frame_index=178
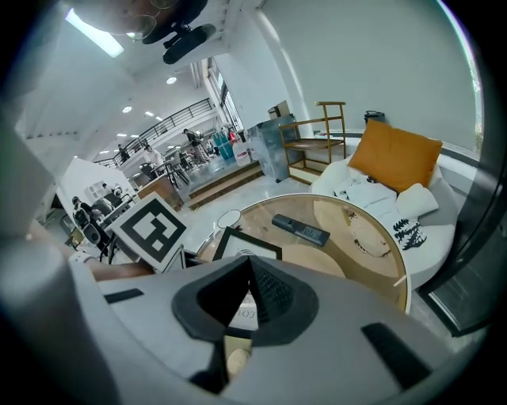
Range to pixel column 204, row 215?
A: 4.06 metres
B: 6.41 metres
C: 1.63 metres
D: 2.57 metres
C
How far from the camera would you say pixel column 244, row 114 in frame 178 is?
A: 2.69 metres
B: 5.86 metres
A
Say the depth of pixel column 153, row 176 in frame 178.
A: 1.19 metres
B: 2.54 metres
B
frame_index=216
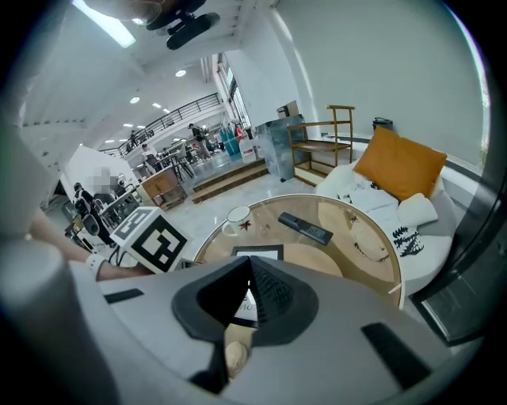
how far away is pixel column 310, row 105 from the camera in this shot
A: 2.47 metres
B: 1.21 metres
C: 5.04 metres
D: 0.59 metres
B
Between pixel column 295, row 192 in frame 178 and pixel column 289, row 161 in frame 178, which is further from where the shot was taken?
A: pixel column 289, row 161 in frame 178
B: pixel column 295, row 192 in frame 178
A
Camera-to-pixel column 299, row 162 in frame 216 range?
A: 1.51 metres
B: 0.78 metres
A
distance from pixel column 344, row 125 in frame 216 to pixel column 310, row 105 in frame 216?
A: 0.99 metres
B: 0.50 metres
B
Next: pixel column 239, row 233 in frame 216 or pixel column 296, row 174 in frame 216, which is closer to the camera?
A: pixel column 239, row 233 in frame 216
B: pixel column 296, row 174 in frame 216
A
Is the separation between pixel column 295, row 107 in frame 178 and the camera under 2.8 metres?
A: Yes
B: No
A
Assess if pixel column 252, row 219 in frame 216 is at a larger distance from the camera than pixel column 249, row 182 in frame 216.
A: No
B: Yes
A
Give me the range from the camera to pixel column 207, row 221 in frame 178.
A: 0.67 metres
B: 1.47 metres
B
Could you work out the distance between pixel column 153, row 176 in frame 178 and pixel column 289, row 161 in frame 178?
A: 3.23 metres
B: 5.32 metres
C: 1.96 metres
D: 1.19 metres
A
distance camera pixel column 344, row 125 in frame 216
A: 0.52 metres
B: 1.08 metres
B
